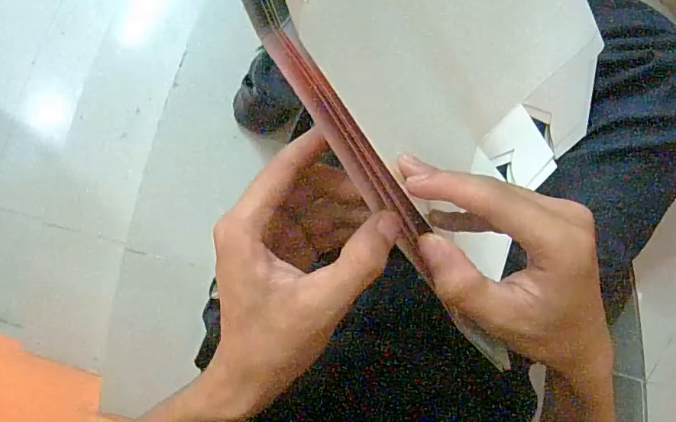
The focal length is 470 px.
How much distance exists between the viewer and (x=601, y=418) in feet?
0.749

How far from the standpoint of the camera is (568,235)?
7.06 inches

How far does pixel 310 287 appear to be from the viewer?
0.618 feet

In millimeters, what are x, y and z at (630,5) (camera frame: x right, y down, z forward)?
(292, -224, 379)

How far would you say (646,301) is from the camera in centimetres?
46.1

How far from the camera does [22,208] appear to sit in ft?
3.067

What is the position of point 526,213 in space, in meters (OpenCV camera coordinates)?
(0.079, 0.000, 0.185)

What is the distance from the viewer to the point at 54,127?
0.942 metres

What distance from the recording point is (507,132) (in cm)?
36.1

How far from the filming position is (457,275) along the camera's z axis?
0.195 meters

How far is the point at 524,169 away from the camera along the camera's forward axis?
14.64 inches

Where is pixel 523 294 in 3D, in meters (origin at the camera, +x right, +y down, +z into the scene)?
(0.082, 0.036, 0.195)
